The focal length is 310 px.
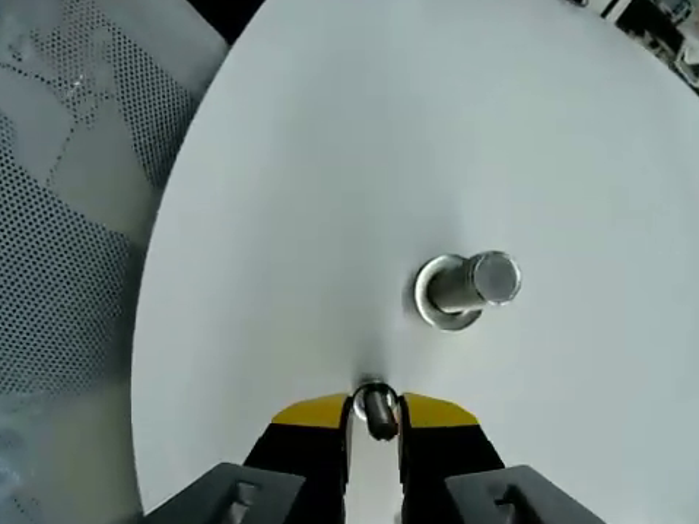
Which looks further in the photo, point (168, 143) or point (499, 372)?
point (168, 143)

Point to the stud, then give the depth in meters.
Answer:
(470, 285), 0.095 meters

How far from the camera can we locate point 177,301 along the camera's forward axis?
0.15 meters

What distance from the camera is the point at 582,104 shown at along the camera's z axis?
0.608 feet

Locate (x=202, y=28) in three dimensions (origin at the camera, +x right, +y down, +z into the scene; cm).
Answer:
(-11.7, -18.0, 16.8)

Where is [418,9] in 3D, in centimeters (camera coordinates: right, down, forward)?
(5.8, -22.4, 20.1)

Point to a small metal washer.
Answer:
[374, 407]

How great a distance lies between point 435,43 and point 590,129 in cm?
14.6

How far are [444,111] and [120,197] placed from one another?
23.0 cm

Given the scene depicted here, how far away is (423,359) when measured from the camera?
150 mm

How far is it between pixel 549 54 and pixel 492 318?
0.26 metres

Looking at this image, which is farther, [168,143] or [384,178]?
[168,143]

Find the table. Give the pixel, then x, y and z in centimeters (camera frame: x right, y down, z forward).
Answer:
(575, 99), at (19.3, -14.0, 18.6)

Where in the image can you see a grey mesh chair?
[37, 202]

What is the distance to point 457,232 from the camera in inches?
6.38

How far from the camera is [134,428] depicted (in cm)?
13.9

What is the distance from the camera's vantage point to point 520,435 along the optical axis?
140mm

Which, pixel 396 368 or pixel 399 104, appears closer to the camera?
pixel 396 368

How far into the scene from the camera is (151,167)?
19.0 centimetres

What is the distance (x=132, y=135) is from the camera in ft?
0.54
